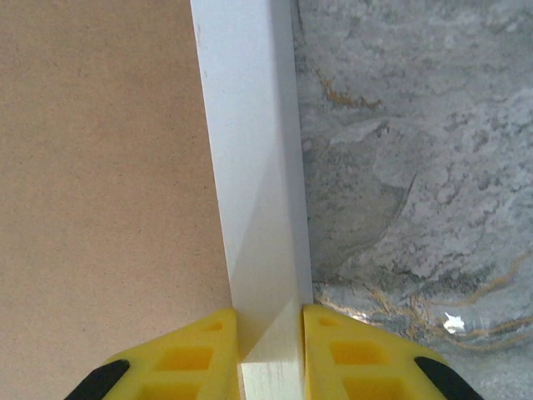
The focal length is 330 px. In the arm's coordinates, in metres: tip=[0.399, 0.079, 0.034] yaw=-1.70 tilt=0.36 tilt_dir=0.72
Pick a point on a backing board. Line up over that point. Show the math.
Backing board: at (100, 167)
Where the gripper would land: (271, 323)
Error right in the image ≈ -0.067 m
Error up in the image ≈ 0.043 m
Image right, in the arm's axes = (cos(yaw), sin(yaw)) = (cos(-1.70), sin(-1.70)) = (-0.129, -0.992)
Image up, in the arm's axes = (-sin(yaw), cos(yaw)) = (0.992, -0.129)
Move = error right × image right + error up × image up = -0.067 × (-0.129, -0.992) + 0.043 × (0.992, -0.129) = (0.051, 0.061) m
Goal = tip + move = (0.399, 0.079) + (0.051, 0.061) = (0.450, 0.140) m
Length of the move = √(0.051² + 0.061²) = 0.080 m
Lined up before moving (within 0.02 m)? 0.080 ≥ 0.02, so no
